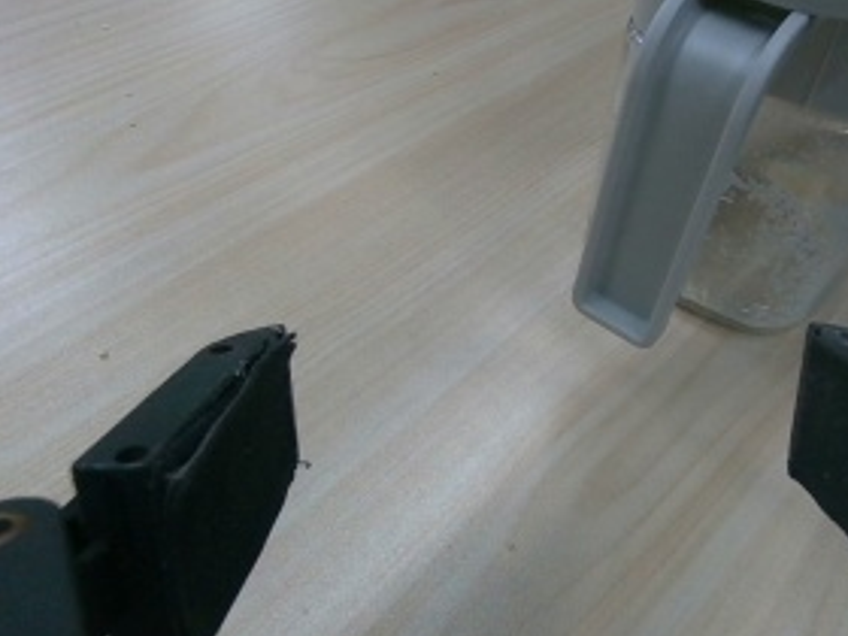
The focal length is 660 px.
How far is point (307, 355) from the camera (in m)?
0.17
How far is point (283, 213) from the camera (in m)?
0.20
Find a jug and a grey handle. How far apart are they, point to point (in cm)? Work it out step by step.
Jug: at (719, 186), depth ≈ 12.0 cm
Grey handle: at (719, 43), depth ≈ 11.2 cm
Offset across the image ≈ 2.3 cm
Depth offset = 12.0 − 11.2 = 0.8 cm
Distance = √(offset across the image² + depth offset²) = √(2.3² + 0.8²) = 2.4 cm
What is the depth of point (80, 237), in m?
0.18
